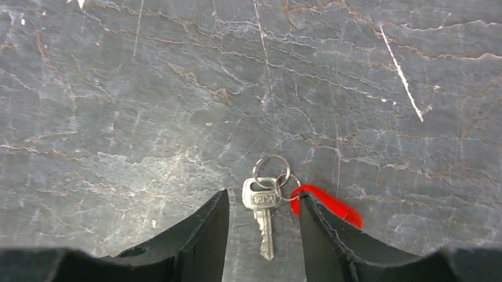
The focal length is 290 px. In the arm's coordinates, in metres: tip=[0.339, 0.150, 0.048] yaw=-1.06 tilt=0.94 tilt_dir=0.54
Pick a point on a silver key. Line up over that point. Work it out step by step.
Silver key: at (263, 200)
Where the gripper would land: (266, 192)
Error right in the picture: about -0.002 m
Error up in the picture: about -0.004 m
Picture right, in the arm's axes = (cos(yaw), sin(yaw)) = (cos(-1.06), sin(-1.06)) = (0.489, -0.872)
Picture up, in the arm's axes = (-sin(yaw), cos(yaw)) = (0.872, 0.489)
Move = error right * picture right + error up * picture up = -0.002 * (0.489, -0.872) + (-0.004) * (0.872, 0.489) = (-0.004, 0.000) m
Target = tip + move = (0.339, 0.150) + (-0.004, 0.000) = (0.335, 0.150) m
Length of the move = sqrt((-0.004)^2 + 0.000^2) = 0.004 m
Lined up already (within 0.02 m)? 0.004 < 0.02, so yes
